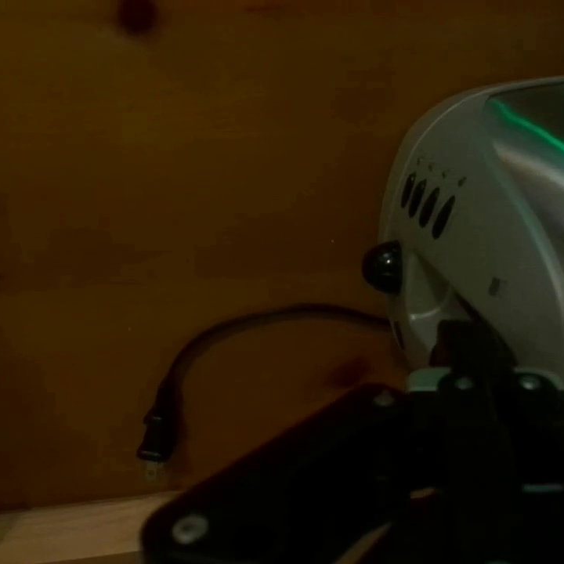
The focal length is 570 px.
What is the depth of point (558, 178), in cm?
18.2
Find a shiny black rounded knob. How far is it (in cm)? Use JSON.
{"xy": [382, 259], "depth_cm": 25.3}
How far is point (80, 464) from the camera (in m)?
0.359
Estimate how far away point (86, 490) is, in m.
0.368
